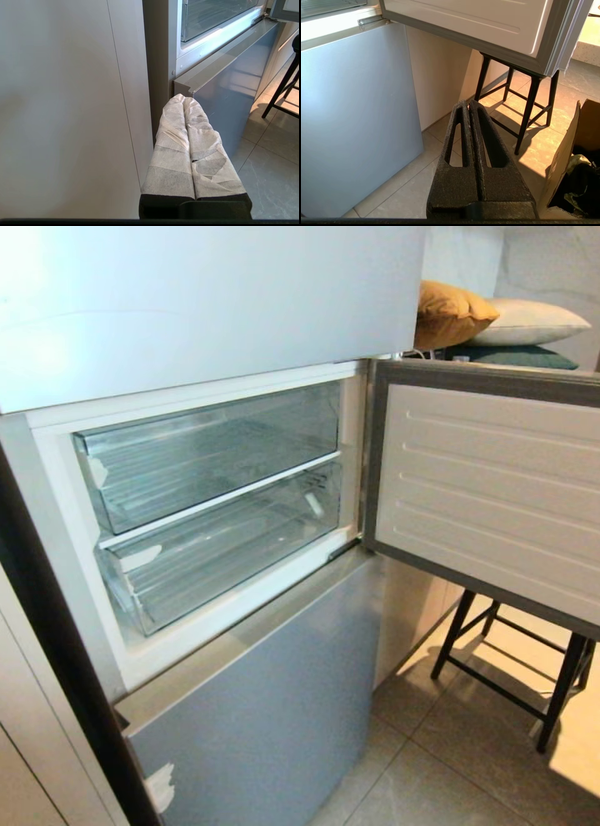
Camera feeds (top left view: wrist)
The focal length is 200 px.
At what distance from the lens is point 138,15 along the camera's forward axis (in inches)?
12.45

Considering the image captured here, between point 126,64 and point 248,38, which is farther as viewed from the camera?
point 248,38

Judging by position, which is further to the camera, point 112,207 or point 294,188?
point 294,188

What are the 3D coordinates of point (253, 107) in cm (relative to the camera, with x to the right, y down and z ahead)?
(79.3, -3.2, 149.4)

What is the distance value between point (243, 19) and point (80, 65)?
20.74 inches

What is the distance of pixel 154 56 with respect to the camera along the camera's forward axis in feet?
1.306

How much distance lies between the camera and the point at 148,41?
0.384 metres

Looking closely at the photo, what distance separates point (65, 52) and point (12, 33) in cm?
5.8

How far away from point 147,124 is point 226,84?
0.229 metres

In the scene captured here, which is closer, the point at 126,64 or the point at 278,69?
the point at 126,64

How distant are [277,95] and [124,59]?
128.1 cm

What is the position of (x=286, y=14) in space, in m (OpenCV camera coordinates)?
(0.456, -0.325, 0.646)

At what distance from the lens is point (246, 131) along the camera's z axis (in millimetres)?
1326

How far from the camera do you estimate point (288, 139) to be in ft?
4.097

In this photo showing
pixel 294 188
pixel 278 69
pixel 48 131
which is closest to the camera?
pixel 48 131

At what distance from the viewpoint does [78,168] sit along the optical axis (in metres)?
0.363

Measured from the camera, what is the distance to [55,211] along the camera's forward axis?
1.196 feet

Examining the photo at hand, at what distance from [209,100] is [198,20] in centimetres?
17.9

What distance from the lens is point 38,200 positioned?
0.326m

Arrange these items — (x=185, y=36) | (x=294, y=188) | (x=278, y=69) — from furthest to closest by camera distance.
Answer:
(x=278, y=69) → (x=294, y=188) → (x=185, y=36)

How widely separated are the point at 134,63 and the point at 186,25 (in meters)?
0.147

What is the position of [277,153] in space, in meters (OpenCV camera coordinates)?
(0.781, 0.253, 1.175)

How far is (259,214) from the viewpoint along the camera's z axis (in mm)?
930
